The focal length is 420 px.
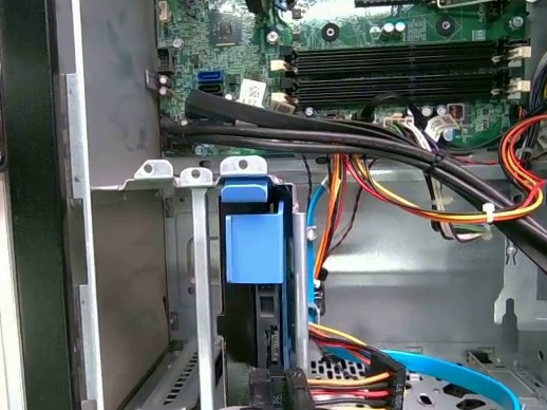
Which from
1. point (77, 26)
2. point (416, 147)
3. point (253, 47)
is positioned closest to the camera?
point (77, 26)

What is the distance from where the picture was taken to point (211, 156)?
0.303m

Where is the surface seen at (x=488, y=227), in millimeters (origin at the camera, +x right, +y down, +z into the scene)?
(134, 14, 266)

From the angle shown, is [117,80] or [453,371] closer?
[117,80]

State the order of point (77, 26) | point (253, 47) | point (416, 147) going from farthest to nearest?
point (253, 47), point (416, 147), point (77, 26)

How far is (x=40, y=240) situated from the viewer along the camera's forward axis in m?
0.143

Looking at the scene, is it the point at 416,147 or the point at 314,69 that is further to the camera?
the point at 314,69

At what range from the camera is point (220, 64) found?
0.960 feet

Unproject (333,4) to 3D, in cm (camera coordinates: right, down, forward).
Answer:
(4.0, -13.5, 28.7)

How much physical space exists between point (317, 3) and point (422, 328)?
0.794 ft

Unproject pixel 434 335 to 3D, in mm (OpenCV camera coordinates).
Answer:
(119, 97, 310)

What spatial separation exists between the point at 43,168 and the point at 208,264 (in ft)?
0.225

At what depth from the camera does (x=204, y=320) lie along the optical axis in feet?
0.529

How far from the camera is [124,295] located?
0.229m

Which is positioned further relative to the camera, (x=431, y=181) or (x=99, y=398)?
(x=431, y=181)

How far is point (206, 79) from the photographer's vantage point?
28.8 centimetres

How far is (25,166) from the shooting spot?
142mm

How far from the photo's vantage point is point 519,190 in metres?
0.257

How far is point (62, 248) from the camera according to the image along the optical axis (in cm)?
14.4

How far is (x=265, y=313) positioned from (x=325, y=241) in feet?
0.295

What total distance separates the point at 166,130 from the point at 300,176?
0.327ft

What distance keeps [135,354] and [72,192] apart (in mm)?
126

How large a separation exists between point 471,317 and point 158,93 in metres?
0.278
